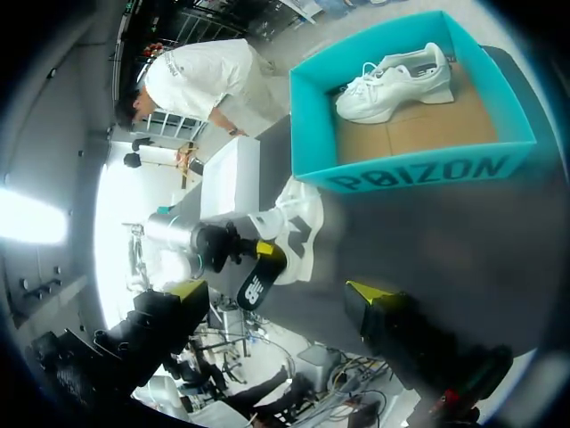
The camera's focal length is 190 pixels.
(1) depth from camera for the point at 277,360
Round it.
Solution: The depth is 164 centimetres.
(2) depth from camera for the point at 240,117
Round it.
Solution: The depth is 257 centimetres.
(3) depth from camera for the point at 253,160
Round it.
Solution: The depth is 67 centimetres.
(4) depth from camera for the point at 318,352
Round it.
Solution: The depth is 105 centimetres.
